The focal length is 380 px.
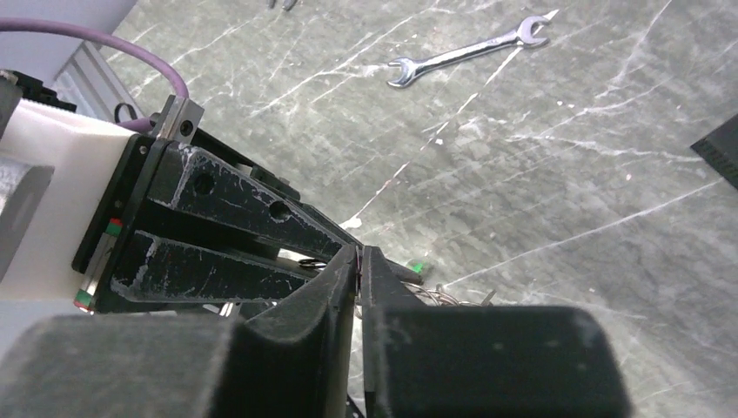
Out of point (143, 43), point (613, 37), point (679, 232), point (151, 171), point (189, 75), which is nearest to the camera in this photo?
point (151, 171)

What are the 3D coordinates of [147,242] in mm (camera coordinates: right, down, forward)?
(-72, 11, 119)

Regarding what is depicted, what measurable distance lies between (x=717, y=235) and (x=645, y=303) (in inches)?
3.20

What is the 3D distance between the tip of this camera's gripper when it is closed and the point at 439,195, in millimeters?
257

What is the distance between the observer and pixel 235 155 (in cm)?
17.5

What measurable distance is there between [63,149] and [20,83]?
0.474 ft

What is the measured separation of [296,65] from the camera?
18.51 inches

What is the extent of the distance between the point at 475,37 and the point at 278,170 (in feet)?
0.886

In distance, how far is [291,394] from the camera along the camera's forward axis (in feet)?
0.157

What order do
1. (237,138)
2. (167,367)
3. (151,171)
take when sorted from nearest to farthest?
(167,367) < (151,171) < (237,138)

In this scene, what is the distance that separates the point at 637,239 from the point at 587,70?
0.546 feet

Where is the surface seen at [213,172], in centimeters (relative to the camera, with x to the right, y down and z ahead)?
(-5.6, -1.2, 12.9)

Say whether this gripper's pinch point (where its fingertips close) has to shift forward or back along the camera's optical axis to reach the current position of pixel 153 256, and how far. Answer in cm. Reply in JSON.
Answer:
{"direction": "back", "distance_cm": 3.1}

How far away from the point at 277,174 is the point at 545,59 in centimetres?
32.0

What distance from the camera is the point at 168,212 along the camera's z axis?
129mm

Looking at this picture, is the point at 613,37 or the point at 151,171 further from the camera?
the point at 613,37

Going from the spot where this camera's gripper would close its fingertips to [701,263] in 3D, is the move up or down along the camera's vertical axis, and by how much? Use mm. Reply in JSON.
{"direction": "down", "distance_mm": 29}

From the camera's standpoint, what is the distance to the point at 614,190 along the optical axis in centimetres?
34.4

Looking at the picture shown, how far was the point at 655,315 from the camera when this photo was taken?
12.68 inches

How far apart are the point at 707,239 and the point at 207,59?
0.598 meters

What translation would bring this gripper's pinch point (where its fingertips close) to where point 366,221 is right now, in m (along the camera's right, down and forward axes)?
(-0.004, -0.003, 0.265)

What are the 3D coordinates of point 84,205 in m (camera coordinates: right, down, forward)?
(-0.093, 0.000, 0.119)

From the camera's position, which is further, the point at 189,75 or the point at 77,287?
the point at 189,75

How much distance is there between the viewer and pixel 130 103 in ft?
1.809

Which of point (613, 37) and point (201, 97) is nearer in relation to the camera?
point (613, 37)

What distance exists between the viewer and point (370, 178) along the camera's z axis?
1.379 feet

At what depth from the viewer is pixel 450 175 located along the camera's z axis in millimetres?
393
